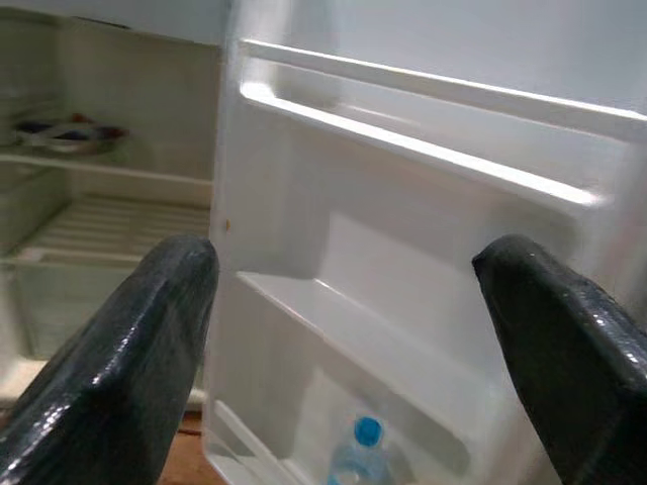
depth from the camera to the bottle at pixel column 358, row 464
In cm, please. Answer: 46.7 centimetres or so.
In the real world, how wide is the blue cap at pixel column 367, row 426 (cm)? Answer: Close to 3.0 centimetres.
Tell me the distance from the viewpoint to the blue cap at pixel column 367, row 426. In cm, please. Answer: It's about 45.7 centimetres away.
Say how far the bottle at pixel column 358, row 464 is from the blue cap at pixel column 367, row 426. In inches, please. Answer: It comes to 2.0 inches.
